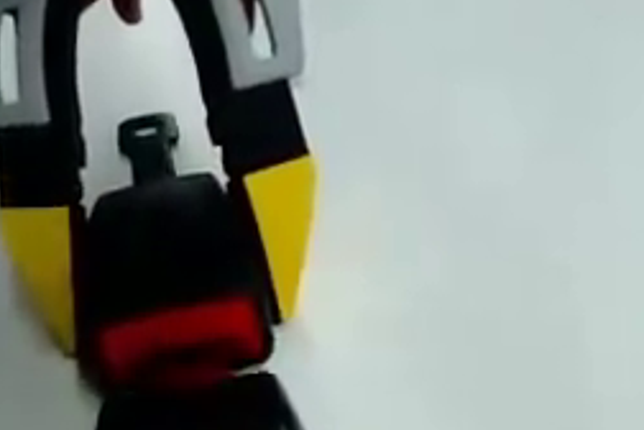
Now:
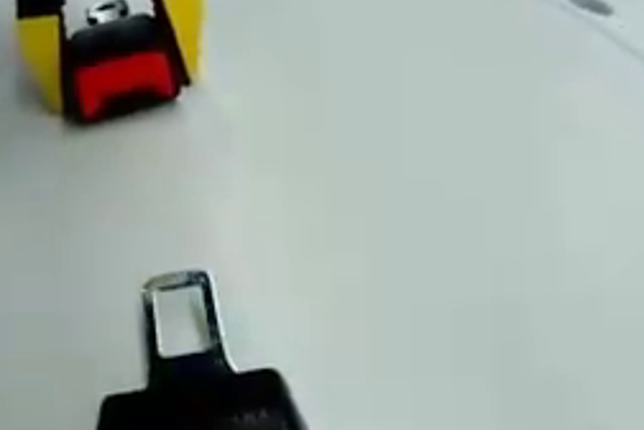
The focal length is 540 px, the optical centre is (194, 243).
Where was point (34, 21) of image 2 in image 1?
[28, 215]
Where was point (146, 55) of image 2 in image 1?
[214, 305]
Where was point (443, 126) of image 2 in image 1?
out of view
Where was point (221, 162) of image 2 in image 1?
out of view
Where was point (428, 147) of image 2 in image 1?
out of view
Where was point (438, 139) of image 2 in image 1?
out of view
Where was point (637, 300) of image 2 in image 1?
out of view
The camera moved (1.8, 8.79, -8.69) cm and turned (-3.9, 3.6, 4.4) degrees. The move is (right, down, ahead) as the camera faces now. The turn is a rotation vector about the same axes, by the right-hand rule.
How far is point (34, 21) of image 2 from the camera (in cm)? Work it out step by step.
Match in image 1: (28, 215)
Lens distortion: too large to triangulate
Depth ≈ 22.9 cm
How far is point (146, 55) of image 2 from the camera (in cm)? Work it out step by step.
Match in image 1: (214, 305)
Lens distortion: too large to triangulate
Depth ≈ 22.3 cm
